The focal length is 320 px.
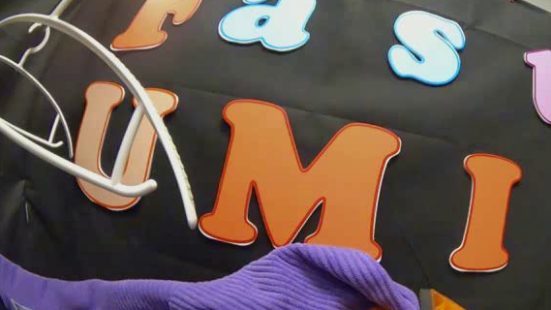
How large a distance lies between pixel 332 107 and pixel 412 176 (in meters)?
0.238

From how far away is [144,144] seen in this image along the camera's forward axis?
0.666 meters

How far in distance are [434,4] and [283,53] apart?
0.489 m

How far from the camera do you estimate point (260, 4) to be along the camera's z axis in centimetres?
75.1

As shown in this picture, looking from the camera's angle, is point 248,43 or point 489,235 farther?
point 248,43

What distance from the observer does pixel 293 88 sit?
2.179ft

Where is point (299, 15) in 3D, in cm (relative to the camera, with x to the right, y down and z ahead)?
(3.1, -39.7, 72.9)

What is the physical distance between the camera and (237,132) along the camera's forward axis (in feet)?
2.114

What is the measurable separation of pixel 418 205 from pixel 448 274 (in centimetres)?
18.5

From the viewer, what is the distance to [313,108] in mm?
646

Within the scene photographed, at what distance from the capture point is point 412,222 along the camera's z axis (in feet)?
1.863

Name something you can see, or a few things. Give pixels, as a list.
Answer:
- white hangers (76, 111)

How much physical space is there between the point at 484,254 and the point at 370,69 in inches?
21.71

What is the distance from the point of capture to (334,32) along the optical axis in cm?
70.8

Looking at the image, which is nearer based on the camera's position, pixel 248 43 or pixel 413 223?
pixel 413 223

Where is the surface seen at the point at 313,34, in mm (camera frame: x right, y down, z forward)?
(71, -331, 710)

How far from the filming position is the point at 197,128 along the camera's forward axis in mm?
654
